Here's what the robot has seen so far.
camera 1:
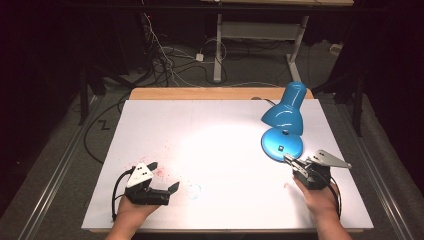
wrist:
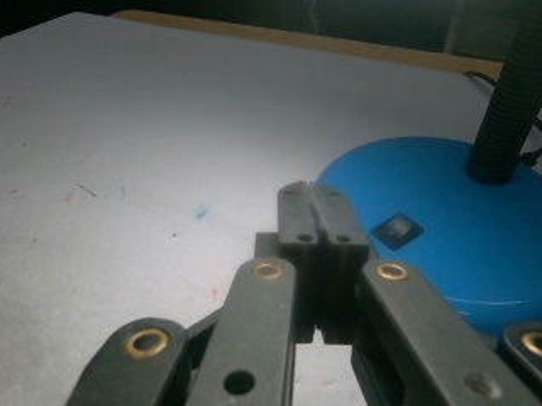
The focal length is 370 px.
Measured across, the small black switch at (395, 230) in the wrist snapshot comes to 0.014 m.
